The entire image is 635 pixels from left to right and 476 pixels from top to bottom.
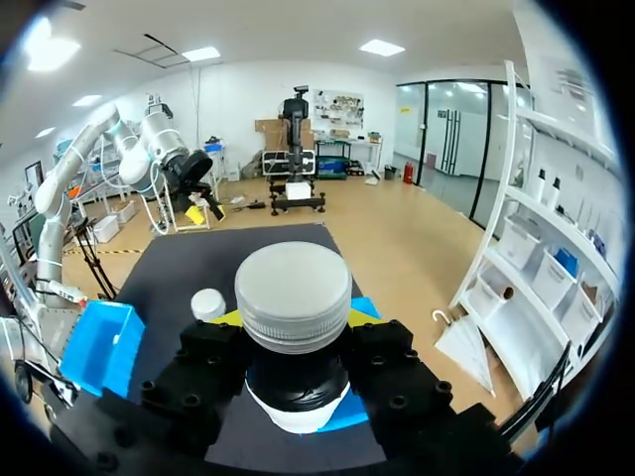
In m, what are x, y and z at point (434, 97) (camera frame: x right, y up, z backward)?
(2.445, 2.570, -2.830)

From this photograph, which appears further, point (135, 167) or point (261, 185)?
point (261, 185)

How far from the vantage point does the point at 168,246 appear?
2.059 feet

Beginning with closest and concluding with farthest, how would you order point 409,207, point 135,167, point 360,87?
point 135,167, point 409,207, point 360,87

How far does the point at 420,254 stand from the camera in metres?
1.904

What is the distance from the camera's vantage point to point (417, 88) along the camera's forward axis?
3164 millimetres

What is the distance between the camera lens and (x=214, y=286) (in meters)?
0.496

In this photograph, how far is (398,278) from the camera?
1628 millimetres

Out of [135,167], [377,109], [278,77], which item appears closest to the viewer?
[135,167]

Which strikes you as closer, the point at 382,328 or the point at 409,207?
the point at 382,328

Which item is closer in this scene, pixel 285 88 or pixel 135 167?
pixel 135 167

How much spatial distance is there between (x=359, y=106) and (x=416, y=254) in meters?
3.545

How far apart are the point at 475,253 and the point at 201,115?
5.032 metres

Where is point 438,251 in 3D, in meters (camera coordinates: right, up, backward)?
(1.413, -0.207, -1.924)

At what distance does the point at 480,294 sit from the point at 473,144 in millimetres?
2674

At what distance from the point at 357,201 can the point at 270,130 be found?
2112 millimetres

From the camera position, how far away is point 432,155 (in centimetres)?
331.5

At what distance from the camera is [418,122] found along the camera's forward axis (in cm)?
346.0

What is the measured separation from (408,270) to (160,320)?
6.024 feet

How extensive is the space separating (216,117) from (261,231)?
12.680 ft

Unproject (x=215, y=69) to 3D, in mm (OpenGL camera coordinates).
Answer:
(-1775, 3202, -2924)

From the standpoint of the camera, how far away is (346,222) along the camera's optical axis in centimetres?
244.9

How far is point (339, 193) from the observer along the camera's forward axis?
3248 millimetres
